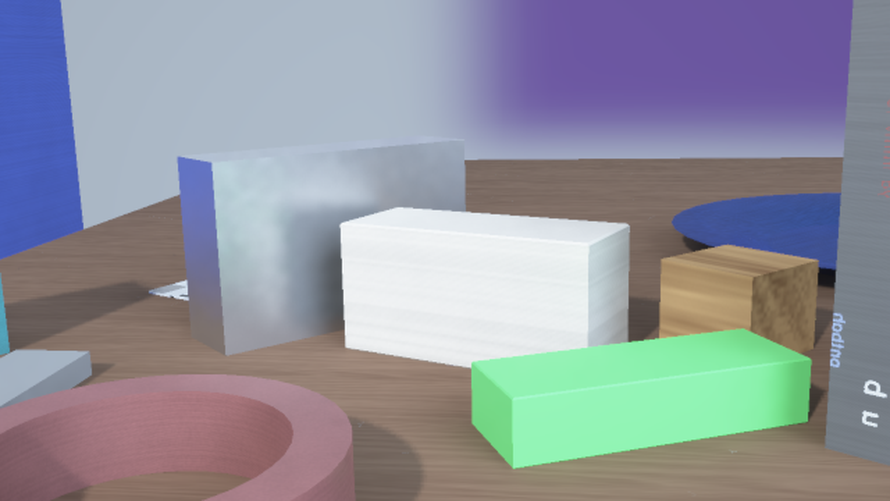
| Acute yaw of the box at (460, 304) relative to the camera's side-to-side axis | 30° |
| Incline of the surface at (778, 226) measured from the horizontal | 15° |
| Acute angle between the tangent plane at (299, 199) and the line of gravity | 0° |
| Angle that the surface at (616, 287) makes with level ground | 90° |
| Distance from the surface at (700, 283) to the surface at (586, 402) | 10.6 centimeters |
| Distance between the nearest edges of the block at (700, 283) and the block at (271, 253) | 10.4 centimeters |
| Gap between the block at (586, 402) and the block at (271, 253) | 11.8 centimeters |
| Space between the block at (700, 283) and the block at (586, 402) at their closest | 1.7 centimeters |
